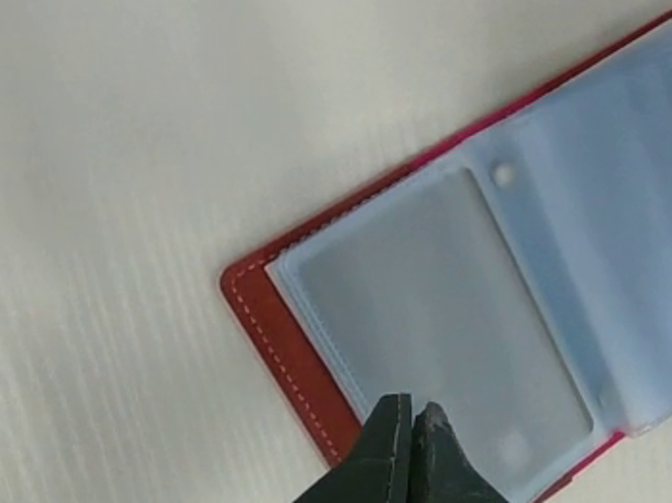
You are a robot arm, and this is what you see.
Input: How far into the scene is point 366,354, counting from the camera? Roughly is fine.
Output: I'd say 20cm.
Input: Work out how far point 351,404 is from the camera's viewpoint. Roughly is fine.
Output: 19cm.
Input: depth from camera for point 309,71
Roughly is fine.
Output: Its depth is about 19cm.
